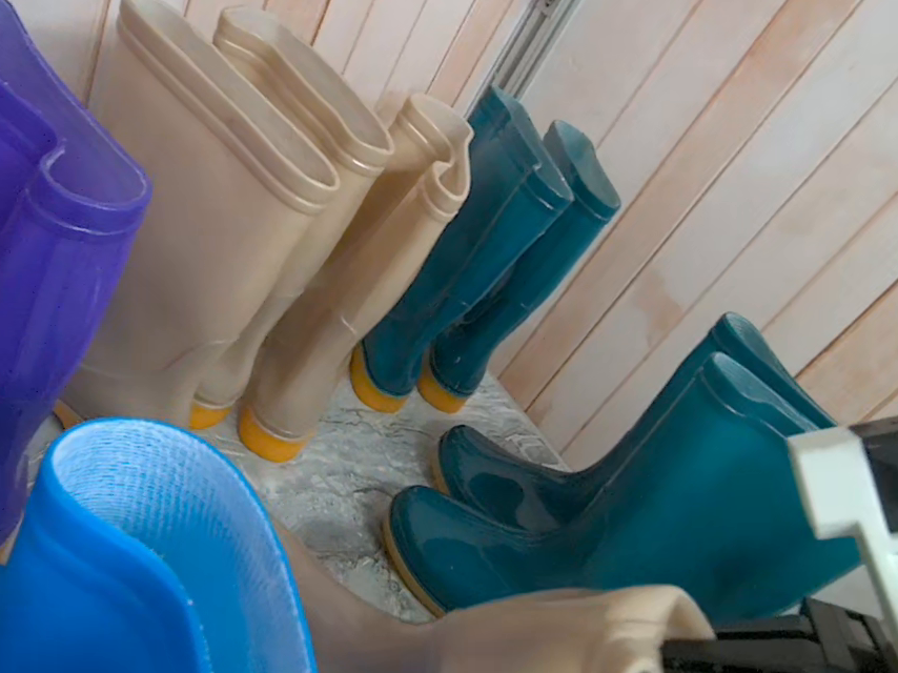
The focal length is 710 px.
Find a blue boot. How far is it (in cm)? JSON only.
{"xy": [516, 199], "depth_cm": 54.5}
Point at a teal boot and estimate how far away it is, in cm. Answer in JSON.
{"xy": [460, 351], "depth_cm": 70.0}
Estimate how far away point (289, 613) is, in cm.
17.8
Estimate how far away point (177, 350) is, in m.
0.424
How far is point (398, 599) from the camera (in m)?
0.535
